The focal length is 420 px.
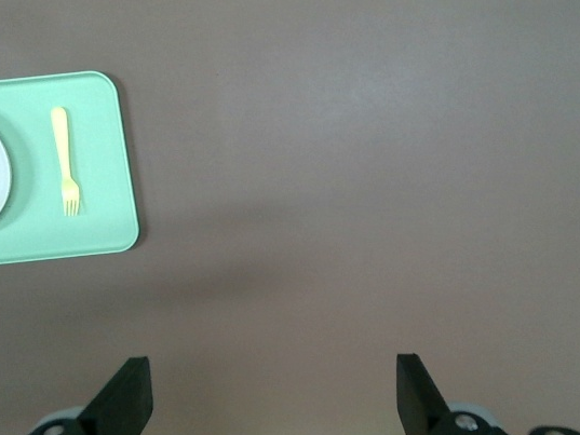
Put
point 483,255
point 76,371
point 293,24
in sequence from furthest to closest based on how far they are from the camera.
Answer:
point 76,371, point 483,255, point 293,24

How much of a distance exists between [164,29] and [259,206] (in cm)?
28.6

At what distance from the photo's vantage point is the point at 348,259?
0.645m

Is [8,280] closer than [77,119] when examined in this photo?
No

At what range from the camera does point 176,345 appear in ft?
2.210

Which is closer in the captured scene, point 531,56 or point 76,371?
point 531,56

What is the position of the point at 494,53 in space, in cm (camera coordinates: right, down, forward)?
(29.5, -23.8, 58.7)

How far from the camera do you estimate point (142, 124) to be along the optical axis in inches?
24.13

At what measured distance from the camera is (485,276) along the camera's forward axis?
64.7 cm

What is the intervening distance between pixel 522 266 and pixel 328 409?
0.387m

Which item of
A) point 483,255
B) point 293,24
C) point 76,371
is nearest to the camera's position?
point 293,24

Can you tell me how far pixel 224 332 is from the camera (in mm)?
669

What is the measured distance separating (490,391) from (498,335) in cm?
9.9

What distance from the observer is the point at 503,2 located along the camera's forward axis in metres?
0.575

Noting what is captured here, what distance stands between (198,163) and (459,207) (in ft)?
1.311

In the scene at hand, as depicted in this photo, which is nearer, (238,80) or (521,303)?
(238,80)

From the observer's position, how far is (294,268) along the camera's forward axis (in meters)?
0.649

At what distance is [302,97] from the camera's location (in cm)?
60.3

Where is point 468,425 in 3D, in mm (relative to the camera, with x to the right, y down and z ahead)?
(44, 51, 101)

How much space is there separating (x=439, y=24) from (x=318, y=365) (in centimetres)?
54.9

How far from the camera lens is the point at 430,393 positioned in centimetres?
11.8

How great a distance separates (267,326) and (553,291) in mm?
458

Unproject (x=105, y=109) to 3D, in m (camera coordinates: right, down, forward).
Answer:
(-0.267, -0.157, 0.607)
